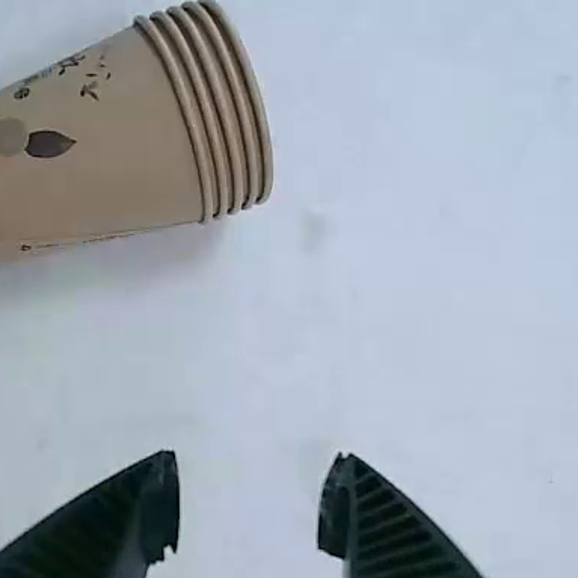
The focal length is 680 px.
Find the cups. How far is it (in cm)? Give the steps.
Pixel: (100, 145)
Endpoints: (69, 56), (124, 235)
Size in pixels = sqrt((124 - 69)^2 + (235 - 56)^2) = 187 px
True size ≈ 5.9 cm
Distance from the camera = focal length * true size / size in pixels = 680 * 5.9 / 187 = 21.5 cm
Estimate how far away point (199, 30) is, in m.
0.214
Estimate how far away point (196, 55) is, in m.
0.213
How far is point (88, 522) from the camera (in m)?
0.110
